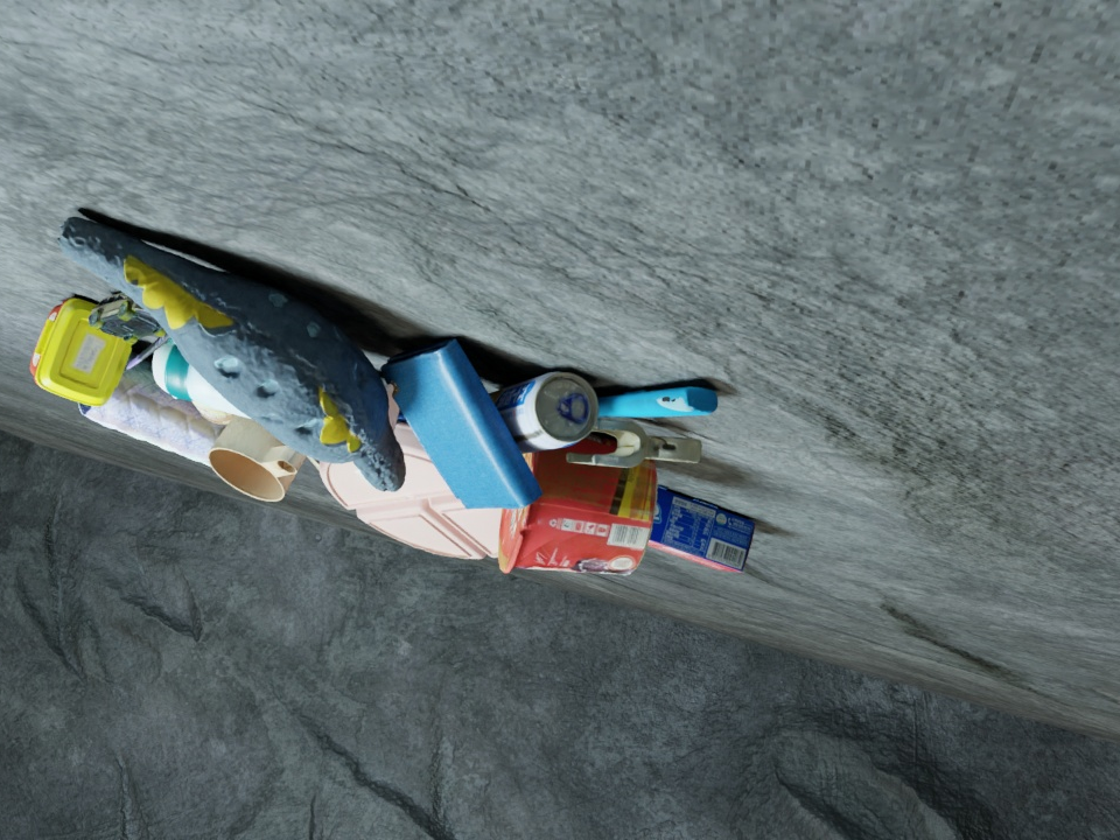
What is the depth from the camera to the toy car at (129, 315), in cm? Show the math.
Edge pixels: (96, 305), (163, 337)
Real size parallel to the image plane ≈ 6.3 cm
Size in the image = √((163 − 96)² + (337 − 305)²) = 74 px
Focal length ≈ 1070 px
Distance = focal length × real size / size in the image = 1070 × 6.3 / 74 = 91.1 cm
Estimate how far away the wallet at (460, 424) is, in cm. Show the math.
Edge pixels: (414, 351), (508, 509)
Real size parallel to the image plane ≈ 13.6 cm
Size in the image = √((508 − 414)² + (509 − 351)²) = 184 px
Distance = focal length × real size / size in the image = 1070 × 13.6 / 184 = 79.1 cm
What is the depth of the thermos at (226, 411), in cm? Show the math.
Edge pixels: (154, 382), (394, 392)
Real size parallel to the image plane ≈ 21.5 cm
Size in the image = √((394 − 154)² + (392 − 382)²) = 240 px
Distance = focal length × real size / size in the image = 1070 × 21.5 / 240 = 95.9 cm
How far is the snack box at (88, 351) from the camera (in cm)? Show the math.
Edge pixels: (93, 302), (56, 395)
Real size parallel to the image plane ≈ 9.6 cm
Size in the image = √((93 − 56)² + (395 − 302)²) = 100 px
Distance = focal length × real size / size in the image = 1070 × 9.6 / 100 = 102.7 cm
